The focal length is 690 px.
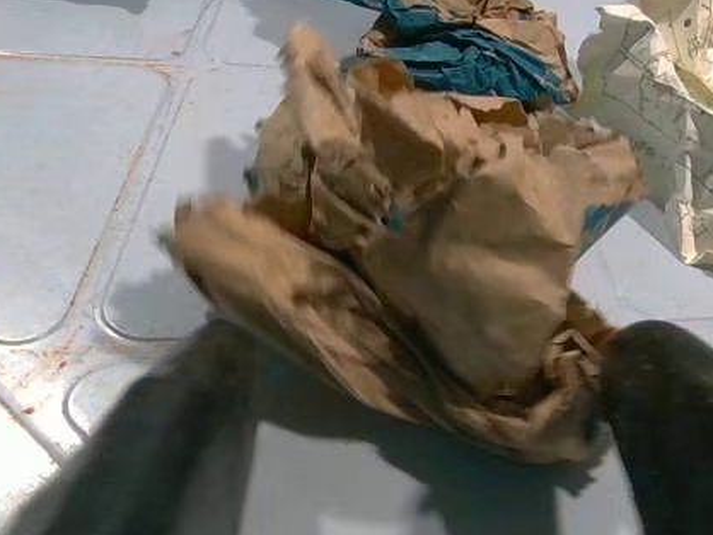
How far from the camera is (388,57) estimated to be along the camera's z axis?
20.3cm

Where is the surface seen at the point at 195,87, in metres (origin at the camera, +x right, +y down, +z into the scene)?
(-0.045, -0.051, 0.202)

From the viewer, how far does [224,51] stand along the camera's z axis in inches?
8.65

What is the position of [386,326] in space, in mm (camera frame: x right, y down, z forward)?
(5, 9, 106)

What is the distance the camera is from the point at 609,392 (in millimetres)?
98

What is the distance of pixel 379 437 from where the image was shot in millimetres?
117

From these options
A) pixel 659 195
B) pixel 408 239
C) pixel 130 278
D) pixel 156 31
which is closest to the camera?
pixel 408 239

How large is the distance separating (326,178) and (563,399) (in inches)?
1.94

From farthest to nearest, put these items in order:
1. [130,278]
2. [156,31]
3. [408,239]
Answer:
[156,31], [130,278], [408,239]

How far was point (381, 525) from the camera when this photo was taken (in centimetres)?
10.5

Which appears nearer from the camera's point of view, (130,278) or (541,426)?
(541,426)

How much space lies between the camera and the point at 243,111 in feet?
0.641

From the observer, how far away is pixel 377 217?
0.338ft

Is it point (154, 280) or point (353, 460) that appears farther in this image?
point (154, 280)

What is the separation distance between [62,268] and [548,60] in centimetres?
13.6

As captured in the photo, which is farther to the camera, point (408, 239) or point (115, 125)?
point (115, 125)

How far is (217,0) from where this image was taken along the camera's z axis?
24.7 centimetres

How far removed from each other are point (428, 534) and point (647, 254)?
3.88 inches

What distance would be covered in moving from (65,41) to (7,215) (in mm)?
82

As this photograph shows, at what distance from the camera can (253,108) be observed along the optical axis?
19.7 centimetres

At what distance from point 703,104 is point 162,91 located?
144 mm

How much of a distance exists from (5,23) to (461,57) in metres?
0.135

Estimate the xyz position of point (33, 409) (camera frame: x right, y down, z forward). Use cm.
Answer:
(-5.4, 2.4, 11.6)
